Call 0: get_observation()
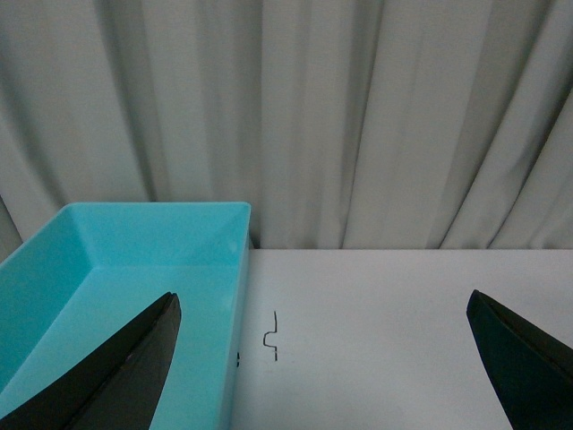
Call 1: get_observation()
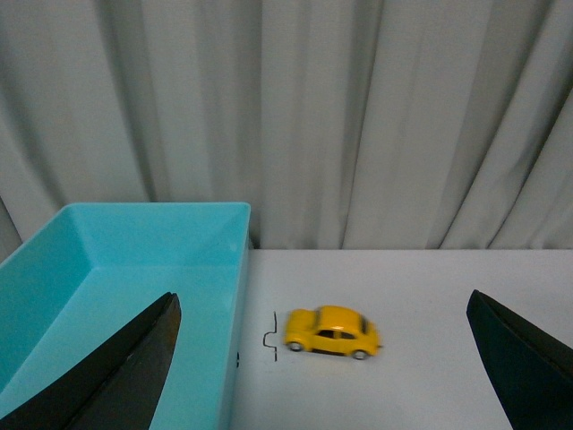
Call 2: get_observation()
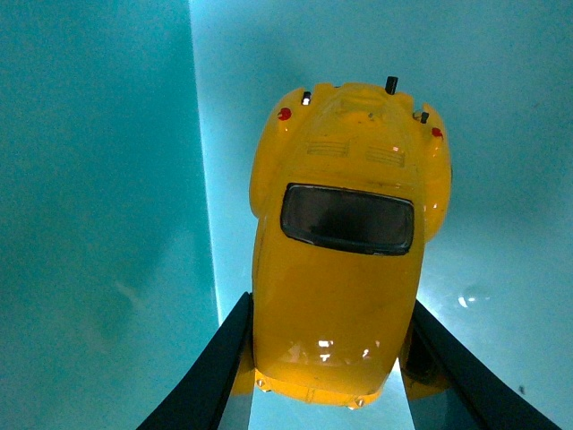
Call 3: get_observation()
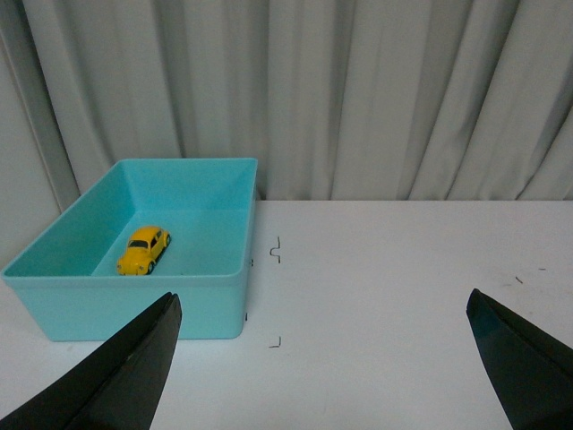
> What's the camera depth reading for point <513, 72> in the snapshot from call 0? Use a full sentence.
The distance between the camera and point <513, 72> in the snapshot from call 0 comes out to 0.419 m.
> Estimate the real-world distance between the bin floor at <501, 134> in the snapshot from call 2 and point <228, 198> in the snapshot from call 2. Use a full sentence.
Taking depth into account, the bin floor at <501, 134> in the snapshot from call 2 and point <228, 198> in the snapshot from call 2 are 0.102 m apart.
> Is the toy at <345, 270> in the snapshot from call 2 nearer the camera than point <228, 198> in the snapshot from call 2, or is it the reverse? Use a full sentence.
Of point <228, 198> in the snapshot from call 2 and the toy at <345, 270> in the snapshot from call 2, the one nearer the lens is the toy at <345, 270> in the snapshot from call 2.
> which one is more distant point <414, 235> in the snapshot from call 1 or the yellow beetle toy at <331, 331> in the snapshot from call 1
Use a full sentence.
Seen from the camera, of point <414, 235> in the snapshot from call 1 and the yellow beetle toy at <331, 331> in the snapshot from call 1 the further one is point <414, 235> in the snapshot from call 1.
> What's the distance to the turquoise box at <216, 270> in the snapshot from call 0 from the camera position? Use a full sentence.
In camera coordinates, the turquoise box at <216, 270> in the snapshot from call 0 has a depth of 0.498 m.
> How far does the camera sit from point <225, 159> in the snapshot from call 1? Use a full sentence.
As far as I can tell, point <225, 159> in the snapshot from call 1 is 0.471 m from the camera.
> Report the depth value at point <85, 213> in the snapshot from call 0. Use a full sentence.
The camera depth at point <85, 213> in the snapshot from call 0 is 0.459 m.
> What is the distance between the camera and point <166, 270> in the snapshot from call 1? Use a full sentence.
From the lens, point <166, 270> in the snapshot from call 1 is about 0.496 m away.
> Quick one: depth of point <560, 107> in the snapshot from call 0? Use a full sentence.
The depth of point <560, 107> in the snapshot from call 0 is 0.440 m.
